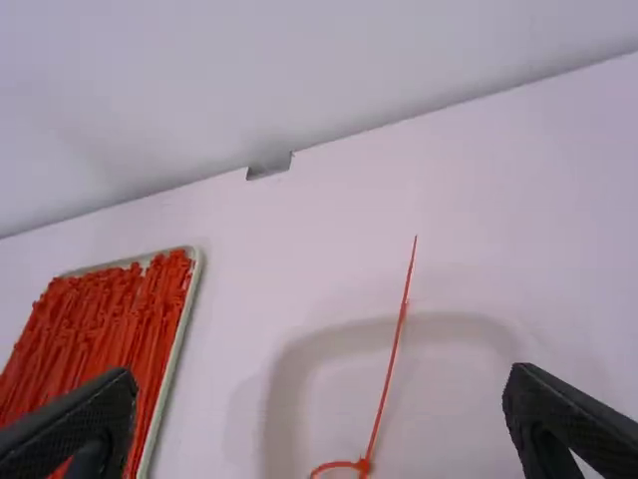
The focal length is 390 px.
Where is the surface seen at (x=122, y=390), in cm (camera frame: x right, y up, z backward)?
(-4.6, -3.4, -8.9)

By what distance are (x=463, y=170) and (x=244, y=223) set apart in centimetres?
25.1

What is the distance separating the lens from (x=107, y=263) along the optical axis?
1.687 ft

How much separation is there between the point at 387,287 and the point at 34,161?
0.564 meters

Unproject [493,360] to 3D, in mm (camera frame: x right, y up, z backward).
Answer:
(118, -79, -265)

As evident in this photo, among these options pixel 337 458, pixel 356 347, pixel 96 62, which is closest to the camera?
pixel 337 458

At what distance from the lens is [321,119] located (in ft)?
1.603

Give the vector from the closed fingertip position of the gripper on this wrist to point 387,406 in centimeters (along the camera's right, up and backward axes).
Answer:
(4.8, -8.2, -18.7)

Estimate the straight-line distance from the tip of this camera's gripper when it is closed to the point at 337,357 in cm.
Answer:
22.7

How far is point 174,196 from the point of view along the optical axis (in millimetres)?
565

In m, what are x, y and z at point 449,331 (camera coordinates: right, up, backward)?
(0.093, -0.063, -0.281)

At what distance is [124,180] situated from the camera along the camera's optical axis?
0.597 metres

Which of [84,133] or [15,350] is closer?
[15,350]

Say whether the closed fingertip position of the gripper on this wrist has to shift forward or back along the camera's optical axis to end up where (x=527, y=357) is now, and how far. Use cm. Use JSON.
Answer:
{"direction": "forward", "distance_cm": 13.7}

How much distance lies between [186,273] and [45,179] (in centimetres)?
35.0

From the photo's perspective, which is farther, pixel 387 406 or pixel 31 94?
pixel 31 94

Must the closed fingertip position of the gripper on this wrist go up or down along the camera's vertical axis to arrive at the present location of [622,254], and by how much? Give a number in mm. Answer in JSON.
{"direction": "up", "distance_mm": 27}

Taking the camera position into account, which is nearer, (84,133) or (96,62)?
(96,62)

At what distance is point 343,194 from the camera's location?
432 millimetres

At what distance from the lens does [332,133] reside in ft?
1.657

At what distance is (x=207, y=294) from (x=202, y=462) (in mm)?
165

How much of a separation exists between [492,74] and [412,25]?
0.108m

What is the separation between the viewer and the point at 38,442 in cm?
6.4

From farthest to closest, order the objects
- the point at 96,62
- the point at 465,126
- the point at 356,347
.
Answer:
the point at 96,62 → the point at 465,126 → the point at 356,347

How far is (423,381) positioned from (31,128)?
59.1cm

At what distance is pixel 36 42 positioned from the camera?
43.4 cm

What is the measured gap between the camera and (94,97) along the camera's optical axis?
0.485 m
